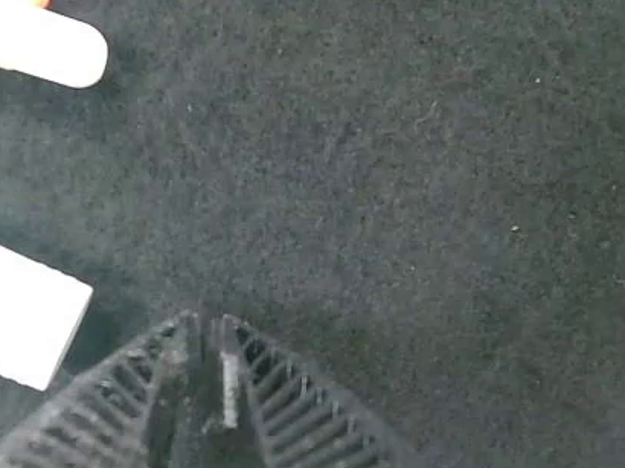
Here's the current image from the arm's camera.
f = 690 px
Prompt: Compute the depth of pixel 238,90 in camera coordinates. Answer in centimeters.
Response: Pixel 238,90 sits about 14.7 cm away.

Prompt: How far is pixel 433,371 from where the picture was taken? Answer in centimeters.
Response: Close to 15.3 cm.

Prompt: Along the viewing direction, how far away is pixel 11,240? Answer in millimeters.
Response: Somewhere near 135 mm.

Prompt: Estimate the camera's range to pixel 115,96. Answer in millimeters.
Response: Around 141 mm.

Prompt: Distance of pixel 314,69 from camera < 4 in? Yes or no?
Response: no

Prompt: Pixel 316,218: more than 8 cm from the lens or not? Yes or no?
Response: yes

